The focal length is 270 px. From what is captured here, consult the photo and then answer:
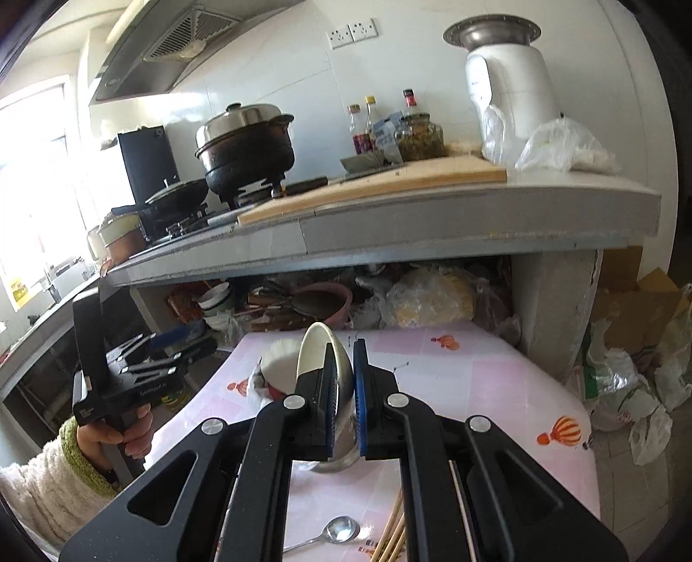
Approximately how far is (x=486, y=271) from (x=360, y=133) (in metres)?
0.575

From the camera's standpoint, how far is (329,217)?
381 millimetres

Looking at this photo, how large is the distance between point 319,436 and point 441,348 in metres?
0.464

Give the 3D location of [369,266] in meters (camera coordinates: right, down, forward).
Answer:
(0.094, -0.067, 0.929)

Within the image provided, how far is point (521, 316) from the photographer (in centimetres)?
49.3

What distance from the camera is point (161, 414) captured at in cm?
107.0

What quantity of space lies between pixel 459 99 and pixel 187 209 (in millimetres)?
1019

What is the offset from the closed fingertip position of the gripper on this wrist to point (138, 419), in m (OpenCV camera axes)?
(-0.202, 0.095, 0.050)

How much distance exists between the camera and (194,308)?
1.086 meters

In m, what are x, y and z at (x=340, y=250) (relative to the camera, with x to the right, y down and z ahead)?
(-0.003, -0.053, 0.402)

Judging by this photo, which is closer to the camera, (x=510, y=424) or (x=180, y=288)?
(x=510, y=424)

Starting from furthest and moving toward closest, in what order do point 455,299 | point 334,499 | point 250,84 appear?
point 250,84 → point 455,299 → point 334,499

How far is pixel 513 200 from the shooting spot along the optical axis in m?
0.277

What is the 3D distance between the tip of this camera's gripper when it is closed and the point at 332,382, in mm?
38

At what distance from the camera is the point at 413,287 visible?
558 millimetres

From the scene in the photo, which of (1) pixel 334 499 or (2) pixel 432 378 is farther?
(2) pixel 432 378

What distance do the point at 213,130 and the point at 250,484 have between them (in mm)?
753

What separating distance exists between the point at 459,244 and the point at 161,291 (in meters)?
1.182

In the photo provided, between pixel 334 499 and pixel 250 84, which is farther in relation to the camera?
pixel 250 84

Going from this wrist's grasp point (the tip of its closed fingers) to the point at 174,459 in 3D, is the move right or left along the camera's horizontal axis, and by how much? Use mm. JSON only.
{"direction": "left", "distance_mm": 46}

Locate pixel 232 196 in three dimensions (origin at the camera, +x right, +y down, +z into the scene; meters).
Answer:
(-0.304, -0.244, 0.657)

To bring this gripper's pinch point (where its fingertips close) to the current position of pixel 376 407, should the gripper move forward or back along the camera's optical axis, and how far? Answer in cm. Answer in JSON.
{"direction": "back", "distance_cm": 4.9}

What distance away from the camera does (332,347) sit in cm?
11.4

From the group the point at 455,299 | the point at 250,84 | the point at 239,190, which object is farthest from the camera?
the point at 250,84

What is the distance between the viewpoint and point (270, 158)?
62.0cm

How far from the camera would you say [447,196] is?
309 millimetres

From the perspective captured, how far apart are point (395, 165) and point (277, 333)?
0.510 metres
